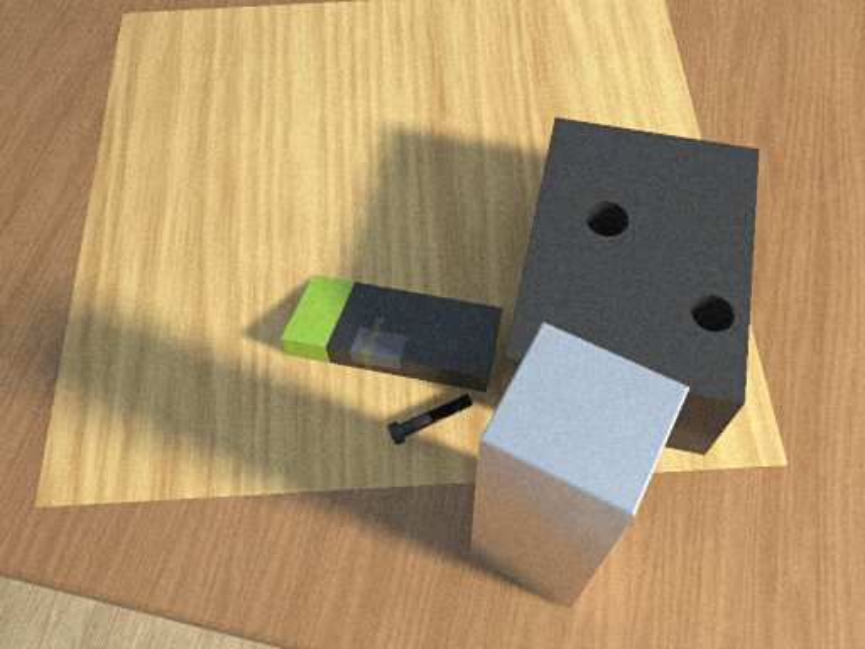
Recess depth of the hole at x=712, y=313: 26 millimetres
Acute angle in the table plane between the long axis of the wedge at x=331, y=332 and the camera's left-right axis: 12 deg
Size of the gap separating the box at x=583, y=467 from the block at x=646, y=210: 30 millimetres
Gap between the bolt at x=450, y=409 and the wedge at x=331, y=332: 6 millimetres
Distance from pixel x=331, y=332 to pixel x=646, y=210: 179 millimetres
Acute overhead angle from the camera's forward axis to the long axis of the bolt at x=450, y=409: 67 deg
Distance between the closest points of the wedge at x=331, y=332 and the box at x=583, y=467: 47 millimetres
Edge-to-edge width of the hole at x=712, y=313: 20 millimetres
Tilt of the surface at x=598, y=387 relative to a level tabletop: 0 deg
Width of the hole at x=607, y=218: 22 millimetres
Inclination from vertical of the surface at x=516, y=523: 0 deg
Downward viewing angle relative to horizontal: 61 deg
